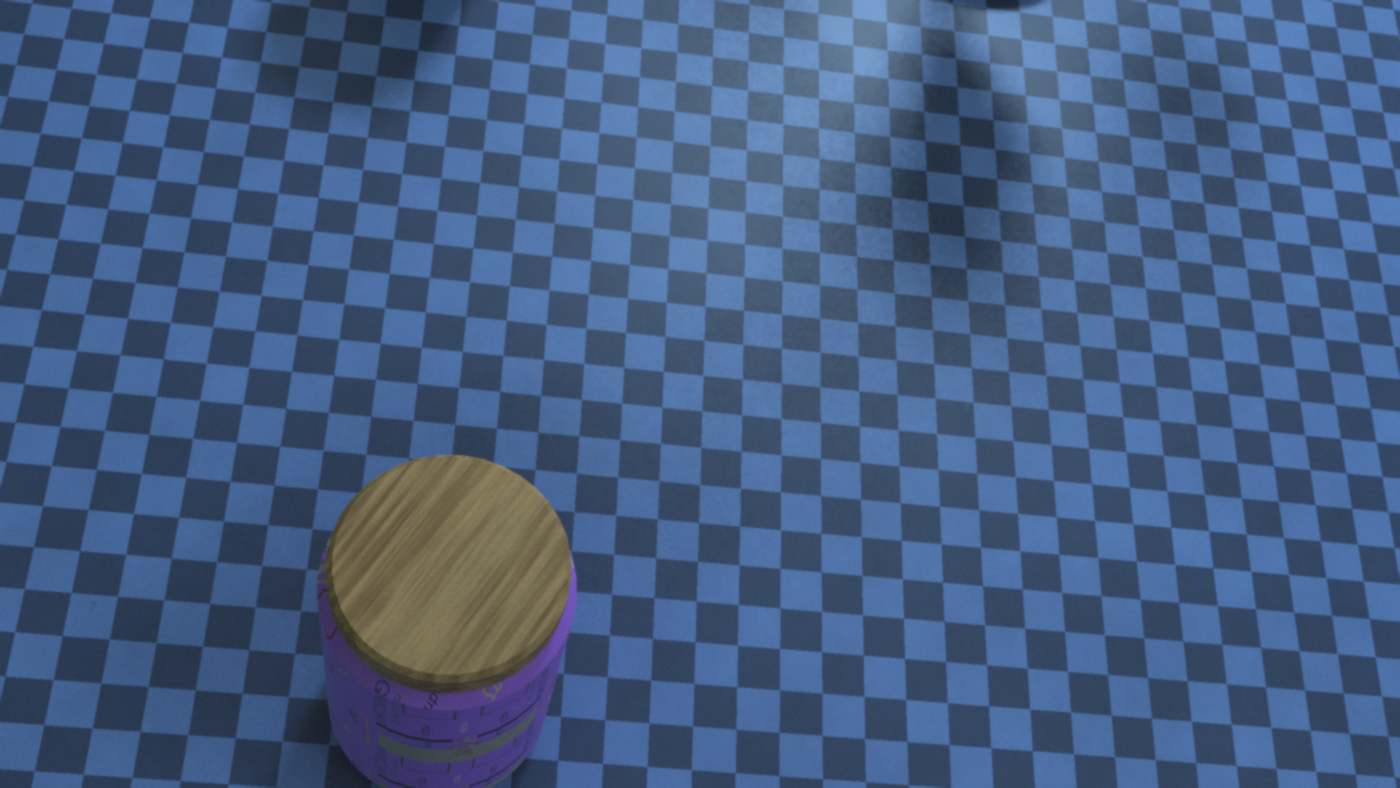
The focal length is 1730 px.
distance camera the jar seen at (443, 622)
539 millimeters.

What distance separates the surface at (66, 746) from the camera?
644 millimeters.

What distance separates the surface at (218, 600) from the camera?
679 millimeters.

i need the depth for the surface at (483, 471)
564 millimeters.

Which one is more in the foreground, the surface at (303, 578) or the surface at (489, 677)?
The surface at (489, 677).

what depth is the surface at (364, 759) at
630 millimeters.

